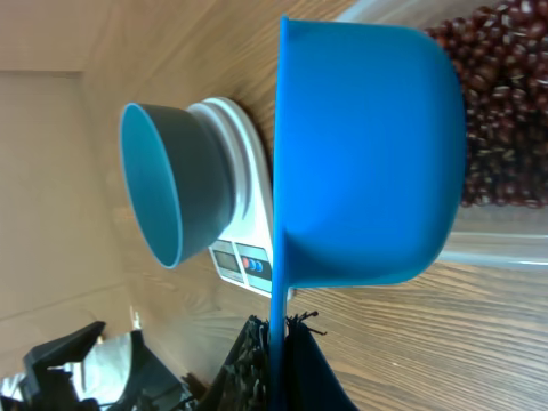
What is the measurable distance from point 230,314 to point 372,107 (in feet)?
1.604

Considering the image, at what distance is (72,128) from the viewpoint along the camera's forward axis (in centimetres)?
100.0

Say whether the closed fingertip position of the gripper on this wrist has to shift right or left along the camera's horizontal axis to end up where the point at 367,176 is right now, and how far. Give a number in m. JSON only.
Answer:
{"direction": "right", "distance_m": 0.021}

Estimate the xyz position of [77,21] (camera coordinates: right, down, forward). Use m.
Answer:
(-0.370, -0.347, 0.701)

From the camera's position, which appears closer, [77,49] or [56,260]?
[77,49]

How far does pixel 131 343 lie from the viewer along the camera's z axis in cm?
128.5

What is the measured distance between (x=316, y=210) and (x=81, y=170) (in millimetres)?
1083

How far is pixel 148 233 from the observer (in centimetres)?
43.0

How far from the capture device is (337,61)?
0.323 ft

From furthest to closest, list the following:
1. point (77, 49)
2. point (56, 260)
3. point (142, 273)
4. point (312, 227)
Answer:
1. point (56, 260)
2. point (142, 273)
3. point (77, 49)
4. point (312, 227)

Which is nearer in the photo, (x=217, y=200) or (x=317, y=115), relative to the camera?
(x=317, y=115)

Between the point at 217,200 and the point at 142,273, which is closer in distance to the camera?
the point at 217,200

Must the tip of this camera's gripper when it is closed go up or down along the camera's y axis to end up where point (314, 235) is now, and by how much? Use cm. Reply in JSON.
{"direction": "up", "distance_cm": 2.7}

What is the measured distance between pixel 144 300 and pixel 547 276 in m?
0.955

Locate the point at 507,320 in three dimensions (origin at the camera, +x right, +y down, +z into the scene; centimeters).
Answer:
(13.5, 6.6, 20.8)

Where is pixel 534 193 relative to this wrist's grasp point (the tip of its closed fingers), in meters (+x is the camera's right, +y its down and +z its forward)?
(0.109, -0.040, 0.059)

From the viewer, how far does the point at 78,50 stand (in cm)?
83.0

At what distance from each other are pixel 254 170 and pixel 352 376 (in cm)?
21.2

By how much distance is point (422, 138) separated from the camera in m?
0.094

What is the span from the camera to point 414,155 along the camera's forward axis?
0.094 meters

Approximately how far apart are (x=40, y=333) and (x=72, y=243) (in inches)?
9.74

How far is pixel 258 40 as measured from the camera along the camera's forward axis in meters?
0.341

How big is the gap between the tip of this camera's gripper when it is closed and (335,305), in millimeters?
252

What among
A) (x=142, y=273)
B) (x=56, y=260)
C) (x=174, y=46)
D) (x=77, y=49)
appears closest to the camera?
(x=174, y=46)

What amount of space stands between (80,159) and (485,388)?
1.062 m

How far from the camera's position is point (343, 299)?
12.78 inches

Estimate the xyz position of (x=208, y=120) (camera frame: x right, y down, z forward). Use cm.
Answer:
(-6.3, -8.3, 36.2)
